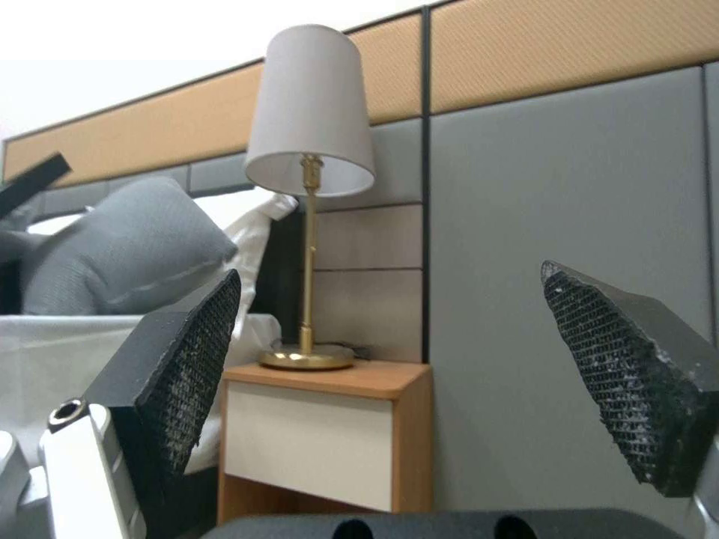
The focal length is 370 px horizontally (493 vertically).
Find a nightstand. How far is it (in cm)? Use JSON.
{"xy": [330, 440], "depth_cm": 65.2}
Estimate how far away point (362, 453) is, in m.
0.626
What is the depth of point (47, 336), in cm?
52.2
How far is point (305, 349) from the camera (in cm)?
79.0
